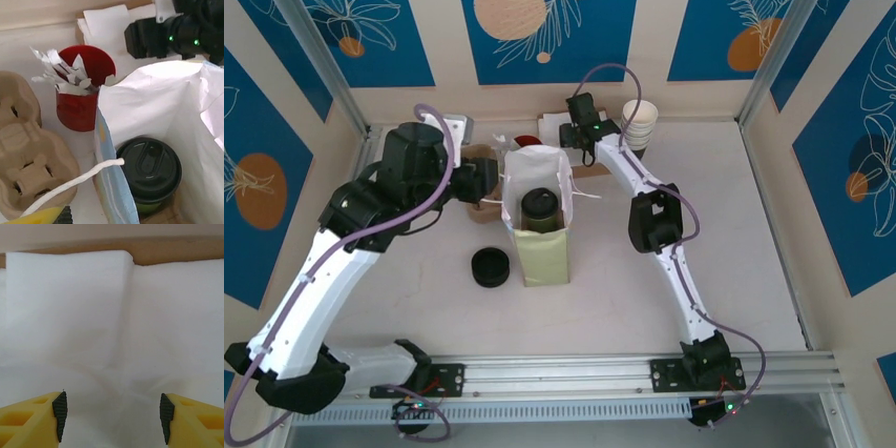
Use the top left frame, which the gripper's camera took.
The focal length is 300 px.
> How far away does pixel (189, 172) sit from the point where this was shot, in cm? A rough figure will do.
39 centimetres.
> I want to know how far the brown cup carrier at (12, 144) is from the camera. Measure in cm. A rough figure will do.
Depth: 41 centimetres.
> How far away does the takeout coffee at (149, 167) sit from the point where this was shot, in cm? A rough figure will do.
37 centimetres.
